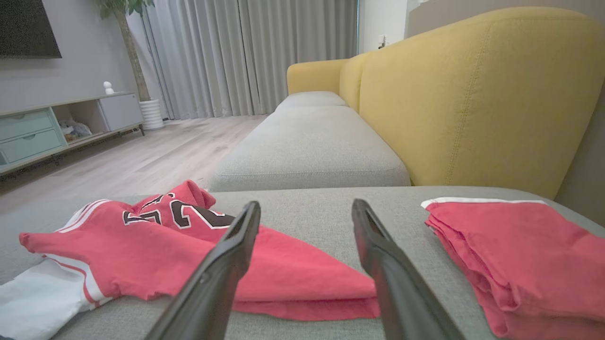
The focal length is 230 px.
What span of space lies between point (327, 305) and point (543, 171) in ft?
1.994

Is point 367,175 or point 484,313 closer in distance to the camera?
point 484,313

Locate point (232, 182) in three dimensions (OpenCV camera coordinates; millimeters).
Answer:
(-188, -19, 620)

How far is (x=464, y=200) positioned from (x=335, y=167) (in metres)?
0.352

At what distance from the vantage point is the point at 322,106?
1451 mm

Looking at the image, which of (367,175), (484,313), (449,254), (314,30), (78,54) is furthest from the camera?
(314,30)

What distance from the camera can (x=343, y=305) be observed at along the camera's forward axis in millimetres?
195

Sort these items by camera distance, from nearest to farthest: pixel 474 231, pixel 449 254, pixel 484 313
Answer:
pixel 484 313 → pixel 474 231 → pixel 449 254

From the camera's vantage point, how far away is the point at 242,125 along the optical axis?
284.2 centimetres

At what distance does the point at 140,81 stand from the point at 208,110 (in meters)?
0.956

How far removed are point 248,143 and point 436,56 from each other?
584mm

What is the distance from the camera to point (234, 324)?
191 millimetres

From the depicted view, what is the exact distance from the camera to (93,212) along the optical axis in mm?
293

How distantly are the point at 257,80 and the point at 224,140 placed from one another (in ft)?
5.104

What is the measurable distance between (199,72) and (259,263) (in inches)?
151.78

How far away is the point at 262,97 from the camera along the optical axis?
3.447 m

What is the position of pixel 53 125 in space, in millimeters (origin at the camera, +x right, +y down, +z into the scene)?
(-1950, -500, 1723)

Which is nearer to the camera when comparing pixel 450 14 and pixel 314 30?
pixel 450 14

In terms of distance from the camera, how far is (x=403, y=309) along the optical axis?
6.3 centimetres

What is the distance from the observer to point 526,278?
176 mm

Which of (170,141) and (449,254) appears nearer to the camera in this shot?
(449,254)

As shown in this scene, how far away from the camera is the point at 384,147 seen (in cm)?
72.0

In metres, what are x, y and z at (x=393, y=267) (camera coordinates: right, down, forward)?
(0.028, 0.024, 0.071)
